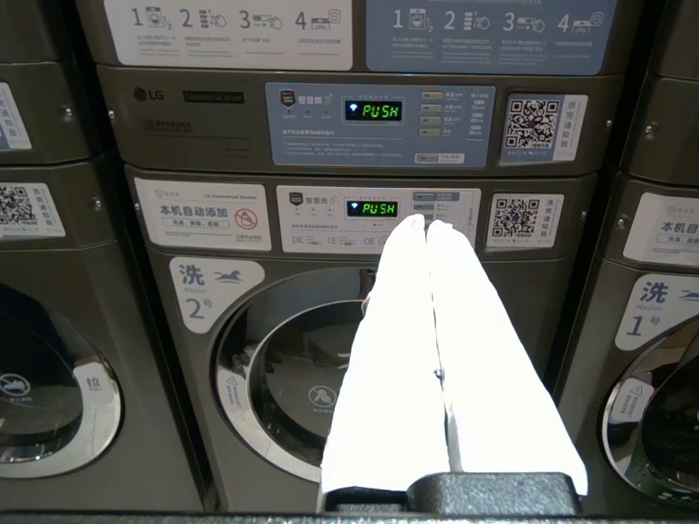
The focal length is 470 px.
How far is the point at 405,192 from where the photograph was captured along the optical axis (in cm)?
64.9

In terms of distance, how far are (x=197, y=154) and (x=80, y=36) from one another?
216 mm

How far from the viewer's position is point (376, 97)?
0.584 meters

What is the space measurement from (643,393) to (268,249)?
674 millimetres

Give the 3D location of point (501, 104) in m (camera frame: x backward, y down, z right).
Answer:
(-0.584, -0.195, 0.189)

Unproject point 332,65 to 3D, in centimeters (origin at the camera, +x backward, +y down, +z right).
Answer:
(-57.0, -23.1, -1.8)

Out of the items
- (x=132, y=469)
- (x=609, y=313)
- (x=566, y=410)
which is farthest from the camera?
(x=132, y=469)

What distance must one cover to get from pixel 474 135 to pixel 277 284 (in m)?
0.362

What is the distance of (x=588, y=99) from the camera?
580 millimetres

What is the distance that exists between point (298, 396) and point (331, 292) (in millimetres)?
250

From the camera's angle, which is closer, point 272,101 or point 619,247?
point 272,101

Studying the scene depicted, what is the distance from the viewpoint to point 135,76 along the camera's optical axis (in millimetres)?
604

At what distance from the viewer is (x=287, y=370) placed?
86.3 cm

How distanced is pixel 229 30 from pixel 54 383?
0.732 metres

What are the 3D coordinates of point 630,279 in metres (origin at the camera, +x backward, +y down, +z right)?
(-0.688, 0.026, 0.422)

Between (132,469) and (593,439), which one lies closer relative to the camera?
(593,439)

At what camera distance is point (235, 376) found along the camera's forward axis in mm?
863

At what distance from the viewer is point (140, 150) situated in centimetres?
65.6

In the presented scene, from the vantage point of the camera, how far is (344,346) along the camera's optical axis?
2.706 ft

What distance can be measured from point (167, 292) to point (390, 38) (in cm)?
50.7

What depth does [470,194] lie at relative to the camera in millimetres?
647

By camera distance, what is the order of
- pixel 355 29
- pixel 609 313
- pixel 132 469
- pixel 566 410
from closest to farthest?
pixel 355 29 → pixel 609 313 → pixel 566 410 → pixel 132 469

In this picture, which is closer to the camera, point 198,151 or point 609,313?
point 198,151
